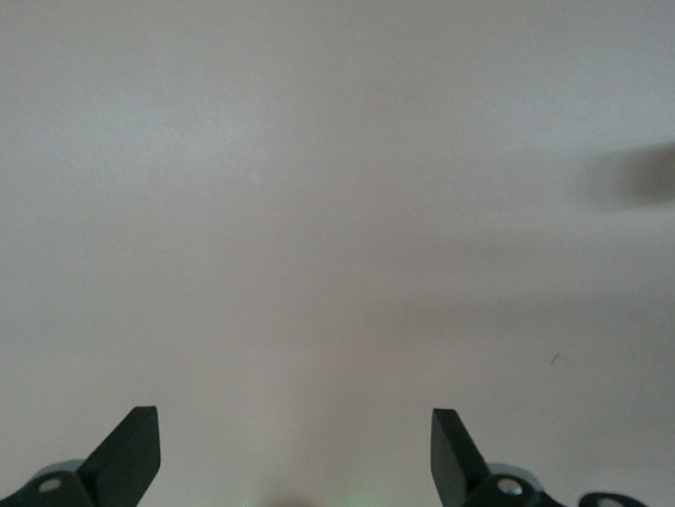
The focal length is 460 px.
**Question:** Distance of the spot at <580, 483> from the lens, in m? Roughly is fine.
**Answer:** about 0.71 m

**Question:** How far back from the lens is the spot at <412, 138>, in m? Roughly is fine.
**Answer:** about 0.62 m

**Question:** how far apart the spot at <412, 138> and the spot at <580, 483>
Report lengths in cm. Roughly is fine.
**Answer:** about 58 cm

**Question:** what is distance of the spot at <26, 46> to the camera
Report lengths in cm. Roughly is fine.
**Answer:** about 60 cm

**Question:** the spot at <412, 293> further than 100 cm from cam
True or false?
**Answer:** false

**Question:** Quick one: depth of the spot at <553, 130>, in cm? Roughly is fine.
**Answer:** about 63 cm

